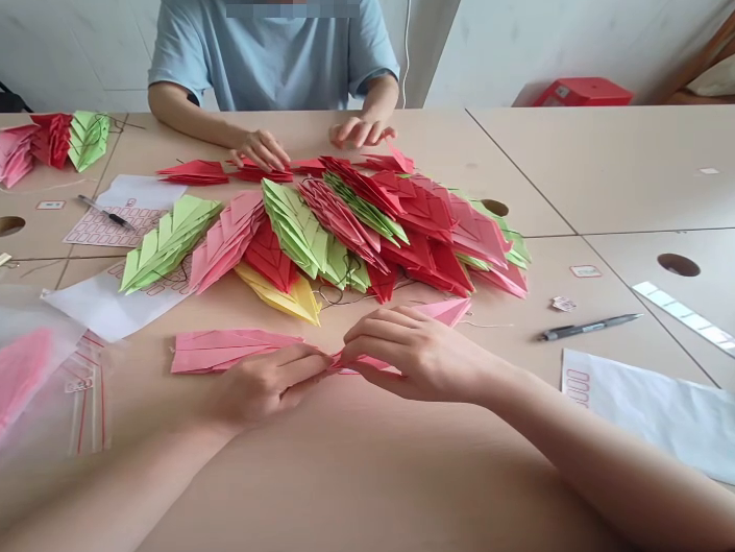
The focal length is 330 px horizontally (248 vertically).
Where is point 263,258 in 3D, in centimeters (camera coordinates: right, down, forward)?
(-12.3, -2.8, 38.0)

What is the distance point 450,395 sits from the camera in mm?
247

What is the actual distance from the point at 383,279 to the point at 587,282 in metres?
0.277

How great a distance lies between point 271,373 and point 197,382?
116mm

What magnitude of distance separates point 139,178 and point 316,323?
0.441 metres

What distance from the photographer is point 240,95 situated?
72.9 centimetres

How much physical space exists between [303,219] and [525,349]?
323 mm

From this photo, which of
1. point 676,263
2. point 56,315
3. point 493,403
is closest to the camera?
point 493,403

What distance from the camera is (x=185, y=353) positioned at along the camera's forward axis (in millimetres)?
303

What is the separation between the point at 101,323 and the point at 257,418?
228 mm

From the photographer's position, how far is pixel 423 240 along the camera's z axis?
39.8cm

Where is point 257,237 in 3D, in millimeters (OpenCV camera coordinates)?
(-137, -63, 403)

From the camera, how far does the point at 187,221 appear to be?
425 millimetres

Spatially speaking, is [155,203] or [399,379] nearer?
[399,379]

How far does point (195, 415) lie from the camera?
233 mm

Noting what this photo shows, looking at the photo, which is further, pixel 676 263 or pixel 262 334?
pixel 676 263

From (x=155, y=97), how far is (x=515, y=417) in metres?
0.828

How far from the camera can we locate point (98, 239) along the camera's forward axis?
40.5 cm

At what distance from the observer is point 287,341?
323 millimetres

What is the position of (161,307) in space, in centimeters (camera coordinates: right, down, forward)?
(-23.6, 4.5, 34.3)

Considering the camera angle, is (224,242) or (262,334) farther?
(224,242)

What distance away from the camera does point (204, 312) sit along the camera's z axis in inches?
13.79

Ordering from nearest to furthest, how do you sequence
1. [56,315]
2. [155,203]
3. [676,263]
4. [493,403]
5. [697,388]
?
[493,403], [56,315], [697,388], [155,203], [676,263]
